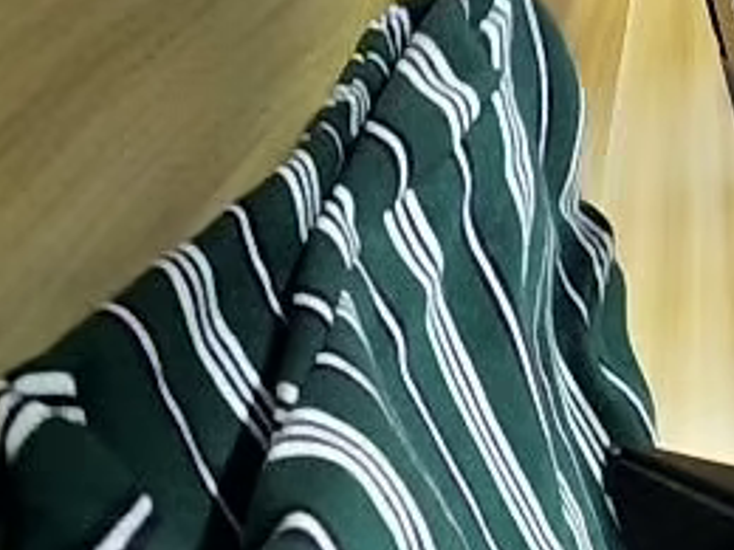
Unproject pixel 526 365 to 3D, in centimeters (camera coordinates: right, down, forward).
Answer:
(4.0, 2.3, 21.8)

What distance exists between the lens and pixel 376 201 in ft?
0.58

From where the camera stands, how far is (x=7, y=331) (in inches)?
4.17

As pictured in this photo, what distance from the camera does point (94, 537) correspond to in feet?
0.30

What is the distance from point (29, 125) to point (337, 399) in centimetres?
6.1

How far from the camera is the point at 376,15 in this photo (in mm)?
217

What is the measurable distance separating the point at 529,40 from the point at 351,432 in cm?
16.2

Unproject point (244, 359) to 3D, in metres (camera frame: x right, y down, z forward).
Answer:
(-0.019, 0.013, 0.129)

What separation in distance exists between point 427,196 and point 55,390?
10.9cm

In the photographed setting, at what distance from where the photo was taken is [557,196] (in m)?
0.28

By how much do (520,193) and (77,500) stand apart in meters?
0.17

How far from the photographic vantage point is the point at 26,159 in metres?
0.12

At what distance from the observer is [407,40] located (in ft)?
0.70

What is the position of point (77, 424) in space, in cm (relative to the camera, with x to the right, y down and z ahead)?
(-3.5, 1.8, 10.1)

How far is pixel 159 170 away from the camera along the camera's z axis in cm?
13.6

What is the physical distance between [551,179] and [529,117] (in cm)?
2.5

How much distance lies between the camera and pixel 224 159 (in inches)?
5.93
